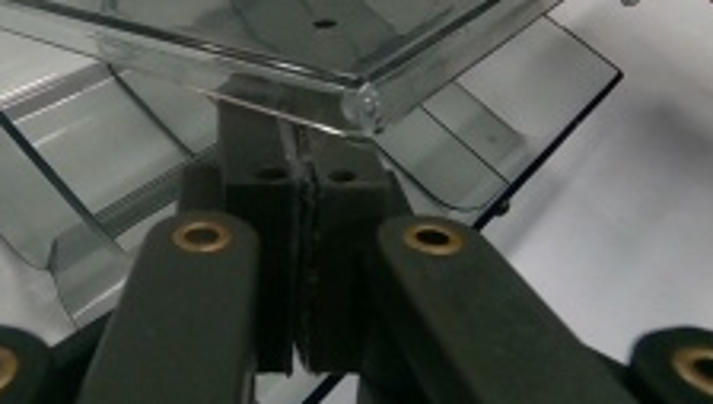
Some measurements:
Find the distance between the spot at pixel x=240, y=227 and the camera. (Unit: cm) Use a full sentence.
The depth of the spot at pixel x=240, y=227 is 7.8 centimetres.
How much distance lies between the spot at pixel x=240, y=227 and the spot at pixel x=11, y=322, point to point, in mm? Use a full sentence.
The spot at pixel x=240, y=227 and the spot at pixel x=11, y=322 are 106 millimetres apart.
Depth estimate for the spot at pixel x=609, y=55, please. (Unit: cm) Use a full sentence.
The camera is separated from the spot at pixel x=609, y=55 by 34.8 centimetres.
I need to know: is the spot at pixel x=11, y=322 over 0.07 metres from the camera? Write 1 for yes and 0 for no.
1
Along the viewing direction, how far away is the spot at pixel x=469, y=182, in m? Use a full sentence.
The distance between the lens and the spot at pixel x=469, y=182 is 0.246 metres.
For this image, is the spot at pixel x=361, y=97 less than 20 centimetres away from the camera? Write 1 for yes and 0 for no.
1
